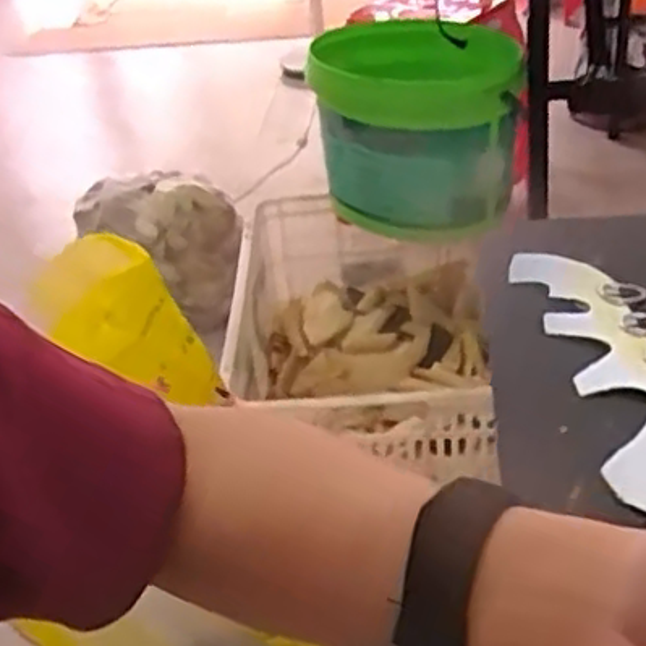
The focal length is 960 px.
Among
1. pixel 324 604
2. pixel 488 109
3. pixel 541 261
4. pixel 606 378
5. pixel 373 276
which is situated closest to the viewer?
pixel 324 604

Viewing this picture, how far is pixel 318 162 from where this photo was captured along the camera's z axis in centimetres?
263.9

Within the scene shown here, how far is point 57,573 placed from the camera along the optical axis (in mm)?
324

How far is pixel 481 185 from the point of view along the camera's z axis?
142.8 centimetres

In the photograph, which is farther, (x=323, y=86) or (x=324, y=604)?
(x=323, y=86)

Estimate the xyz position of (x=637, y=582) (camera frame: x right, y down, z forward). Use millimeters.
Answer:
(84, 69, 260)

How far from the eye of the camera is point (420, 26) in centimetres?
163.4

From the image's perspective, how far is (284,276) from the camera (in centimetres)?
177.9

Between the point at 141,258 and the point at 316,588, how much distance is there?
0.634 metres

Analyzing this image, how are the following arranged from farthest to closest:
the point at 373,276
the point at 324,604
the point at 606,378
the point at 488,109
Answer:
1. the point at 373,276
2. the point at 488,109
3. the point at 606,378
4. the point at 324,604

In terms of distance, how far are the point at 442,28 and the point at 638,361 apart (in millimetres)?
1205

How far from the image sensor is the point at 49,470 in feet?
1.010

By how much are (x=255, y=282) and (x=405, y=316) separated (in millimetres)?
300

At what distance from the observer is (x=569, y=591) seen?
0.279m

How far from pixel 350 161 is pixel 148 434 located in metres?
1.207

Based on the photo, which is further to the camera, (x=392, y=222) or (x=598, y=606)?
(x=392, y=222)

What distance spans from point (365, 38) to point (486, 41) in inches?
8.43

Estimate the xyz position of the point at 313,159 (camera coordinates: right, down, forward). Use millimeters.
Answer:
(-27, -450, 2639)

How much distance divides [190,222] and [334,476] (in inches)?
59.22

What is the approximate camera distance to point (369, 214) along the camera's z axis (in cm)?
157.0

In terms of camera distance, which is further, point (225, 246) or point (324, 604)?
point (225, 246)

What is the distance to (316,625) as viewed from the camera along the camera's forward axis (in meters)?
0.357

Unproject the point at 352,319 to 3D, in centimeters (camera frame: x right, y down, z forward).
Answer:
(5.3, -0.6, 174.3)
